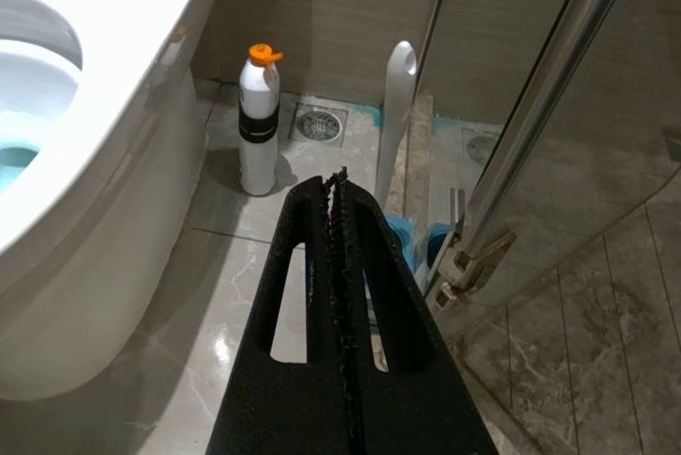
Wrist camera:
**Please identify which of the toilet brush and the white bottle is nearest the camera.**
The toilet brush.

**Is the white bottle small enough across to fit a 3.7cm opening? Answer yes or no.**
No.

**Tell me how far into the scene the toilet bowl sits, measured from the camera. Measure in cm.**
55.6cm.

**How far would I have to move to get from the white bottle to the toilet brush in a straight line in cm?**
32.4cm.

